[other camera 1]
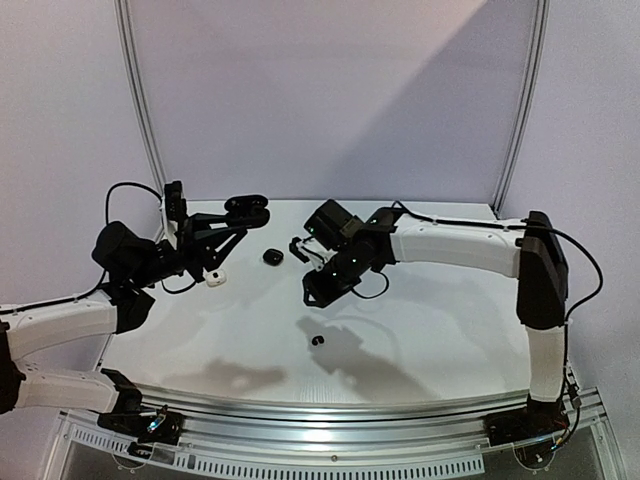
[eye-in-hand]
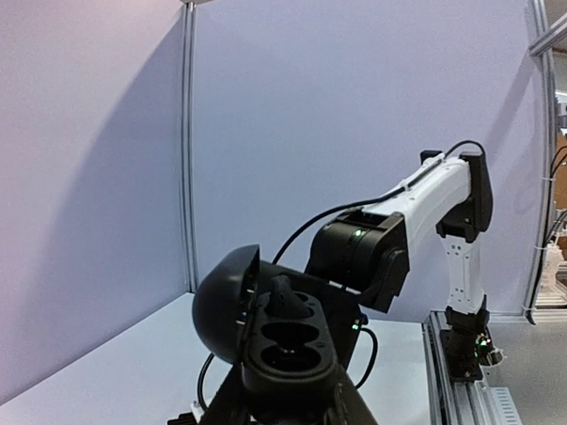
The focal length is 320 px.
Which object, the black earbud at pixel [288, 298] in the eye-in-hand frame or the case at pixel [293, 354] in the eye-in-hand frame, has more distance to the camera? the black earbud
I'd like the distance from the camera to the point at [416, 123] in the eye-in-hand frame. roughly 73.6 centimetres
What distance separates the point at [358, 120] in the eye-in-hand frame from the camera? roughly 78.2 centimetres
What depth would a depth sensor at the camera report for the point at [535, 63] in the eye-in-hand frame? roughly 59.6 centimetres
